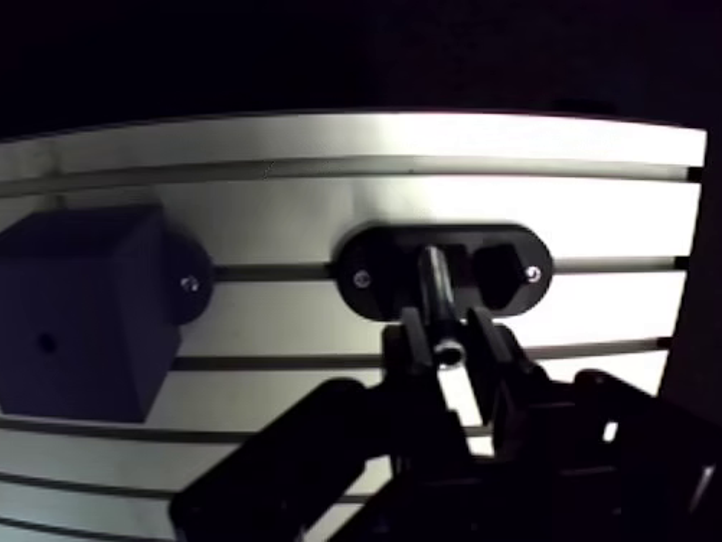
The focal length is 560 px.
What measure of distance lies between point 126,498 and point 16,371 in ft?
0.522

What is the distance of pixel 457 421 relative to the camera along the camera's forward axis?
10.8cm

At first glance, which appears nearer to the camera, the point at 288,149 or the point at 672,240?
the point at 288,149

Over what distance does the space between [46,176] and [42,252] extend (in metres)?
0.071

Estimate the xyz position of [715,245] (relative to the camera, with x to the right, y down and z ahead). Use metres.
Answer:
(0.988, -0.072, 1.311)

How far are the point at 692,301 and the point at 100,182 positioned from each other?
61.18 inches

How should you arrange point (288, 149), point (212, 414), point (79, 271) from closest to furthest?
point (79, 271)
point (288, 149)
point (212, 414)

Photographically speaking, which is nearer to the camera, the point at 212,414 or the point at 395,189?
the point at 395,189

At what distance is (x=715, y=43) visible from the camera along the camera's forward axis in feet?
3.678

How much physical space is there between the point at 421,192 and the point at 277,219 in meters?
0.067

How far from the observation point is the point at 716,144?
1.213 metres

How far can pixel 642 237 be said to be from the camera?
26.2 cm

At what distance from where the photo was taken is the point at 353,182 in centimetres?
24.7

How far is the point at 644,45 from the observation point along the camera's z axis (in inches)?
44.29

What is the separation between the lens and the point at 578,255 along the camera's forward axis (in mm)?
265

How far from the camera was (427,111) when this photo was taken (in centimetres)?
24.0

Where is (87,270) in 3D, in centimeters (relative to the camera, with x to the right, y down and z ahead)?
(-9.9, 0.0, 18.4)
